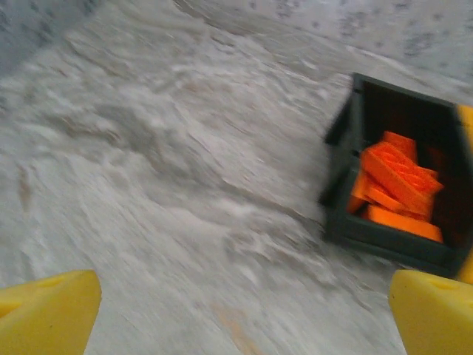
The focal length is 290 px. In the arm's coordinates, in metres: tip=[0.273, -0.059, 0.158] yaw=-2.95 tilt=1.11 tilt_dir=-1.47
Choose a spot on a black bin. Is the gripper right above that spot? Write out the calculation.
Black bin: at (378, 106)
Going straight down, the gripper lands at: (205, 348)
Error right in the image: about 0.170 m
Error up in the image: about 0.233 m
Image right, in the arm's axes = (cos(yaw), sin(yaw)) = (cos(-2.95), sin(-2.95)) = (-0.982, -0.190)
Image up, in the arm's axes = (-sin(yaw), cos(yaw)) = (0.190, -0.982)
Move = error right * image right + error up * image up = 0.170 * (-0.982, -0.190) + 0.233 * (0.190, -0.982) = (-0.123, -0.261) m
Target = tip + move = (0.273, -0.059) + (-0.123, -0.261) = (0.150, -0.320) m
Length of the move = sqrt((-0.123)^2 + (-0.261)^2) = 0.289 m
Lined up (within 0.02 m)? 0.289 >= 0.02, so no
